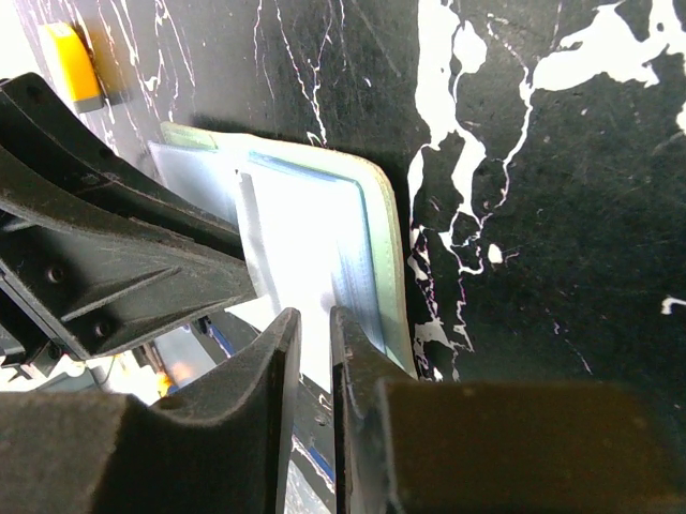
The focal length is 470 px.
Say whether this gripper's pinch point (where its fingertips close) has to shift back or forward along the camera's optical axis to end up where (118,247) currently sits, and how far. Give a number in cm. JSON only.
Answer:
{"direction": "forward", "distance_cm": 2.1}

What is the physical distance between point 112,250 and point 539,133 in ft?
0.496

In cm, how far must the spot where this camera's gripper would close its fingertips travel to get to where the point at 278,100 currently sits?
7.0

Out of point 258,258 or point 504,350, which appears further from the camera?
point 258,258

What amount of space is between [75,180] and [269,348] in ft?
0.406

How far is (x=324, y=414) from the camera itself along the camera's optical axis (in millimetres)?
248

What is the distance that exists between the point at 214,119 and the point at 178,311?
8.1 centimetres

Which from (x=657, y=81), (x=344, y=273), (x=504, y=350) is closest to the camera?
(x=657, y=81)

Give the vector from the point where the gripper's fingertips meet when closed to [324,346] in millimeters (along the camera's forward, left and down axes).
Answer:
(24, -3, 14)

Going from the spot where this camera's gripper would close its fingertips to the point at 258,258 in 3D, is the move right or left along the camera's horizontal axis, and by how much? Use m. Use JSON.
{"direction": "left", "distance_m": 0.022}

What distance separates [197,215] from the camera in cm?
19.0

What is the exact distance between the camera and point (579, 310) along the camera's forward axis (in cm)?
9.3

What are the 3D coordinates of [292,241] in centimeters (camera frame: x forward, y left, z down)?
(15.8, 1.7, -0.5)

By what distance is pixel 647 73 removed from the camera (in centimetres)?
6.7

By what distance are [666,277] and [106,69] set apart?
0.323 m

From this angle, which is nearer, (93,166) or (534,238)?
(534,238)

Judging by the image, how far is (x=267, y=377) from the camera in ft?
0.308

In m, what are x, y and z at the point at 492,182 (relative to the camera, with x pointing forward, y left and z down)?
(0.097, -0.031, -0.015)

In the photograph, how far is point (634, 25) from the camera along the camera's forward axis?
0.066m

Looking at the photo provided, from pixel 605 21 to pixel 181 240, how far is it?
5.88 inches

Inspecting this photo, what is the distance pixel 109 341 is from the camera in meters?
0.190

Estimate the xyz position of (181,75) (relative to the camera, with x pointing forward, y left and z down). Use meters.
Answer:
(0.203, 0.071, -0.080)

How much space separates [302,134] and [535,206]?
0.263 ft

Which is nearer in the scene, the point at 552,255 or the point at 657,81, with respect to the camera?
the point at 657,81

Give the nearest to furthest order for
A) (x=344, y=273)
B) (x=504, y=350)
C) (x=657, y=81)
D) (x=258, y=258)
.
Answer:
(x=657, y=81) < (x=504, y=350) < (x=344, y=273) < (x=258, y=258)

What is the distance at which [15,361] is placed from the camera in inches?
6.94

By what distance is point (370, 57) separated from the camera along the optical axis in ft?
0.358
